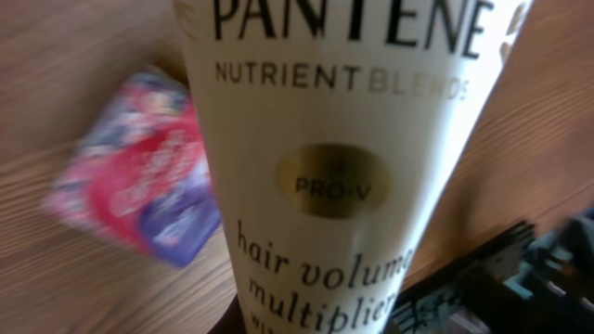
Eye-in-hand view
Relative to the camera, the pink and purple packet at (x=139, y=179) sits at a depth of 8.8 in.
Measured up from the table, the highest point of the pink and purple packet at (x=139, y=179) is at 2.4 in.
